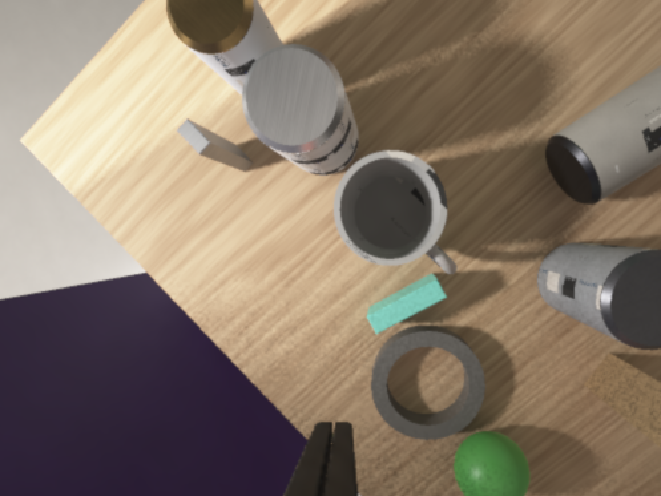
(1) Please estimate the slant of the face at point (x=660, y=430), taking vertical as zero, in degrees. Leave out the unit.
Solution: 0
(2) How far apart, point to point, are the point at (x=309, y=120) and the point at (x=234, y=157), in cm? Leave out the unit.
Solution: 11.2
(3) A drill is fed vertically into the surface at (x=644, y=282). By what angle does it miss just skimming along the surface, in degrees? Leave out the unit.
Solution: 90
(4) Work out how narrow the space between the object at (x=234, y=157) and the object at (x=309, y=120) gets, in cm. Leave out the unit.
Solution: 3.6
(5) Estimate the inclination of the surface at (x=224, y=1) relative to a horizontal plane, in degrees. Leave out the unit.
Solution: 0
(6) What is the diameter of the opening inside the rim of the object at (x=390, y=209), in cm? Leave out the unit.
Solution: 7.1
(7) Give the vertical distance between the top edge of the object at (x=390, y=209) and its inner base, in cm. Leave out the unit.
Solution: 9.2
